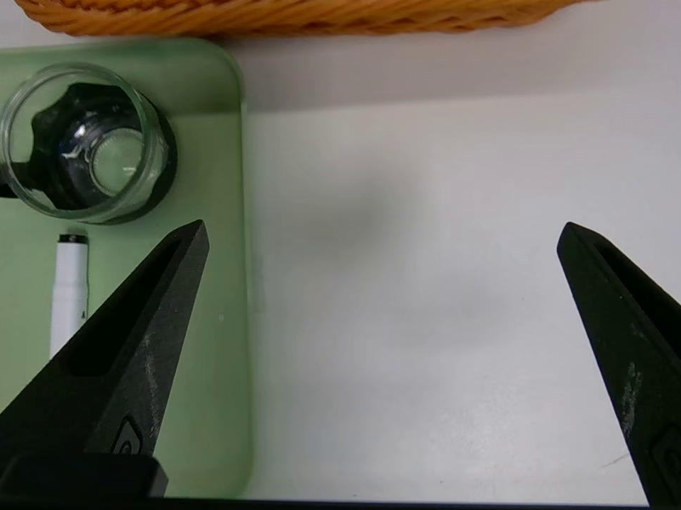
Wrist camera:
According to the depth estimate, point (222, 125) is 10.8 in from the camera.
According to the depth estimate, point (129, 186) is 8.4 in from the camera.
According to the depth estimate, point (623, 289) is 3.8 in from the camera.
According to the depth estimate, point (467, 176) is 10.6 in from the camera.
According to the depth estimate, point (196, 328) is 10.3 in from the camera.
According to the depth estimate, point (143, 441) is 3.4 in from the camera.
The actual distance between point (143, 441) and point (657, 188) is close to 11.6 in.
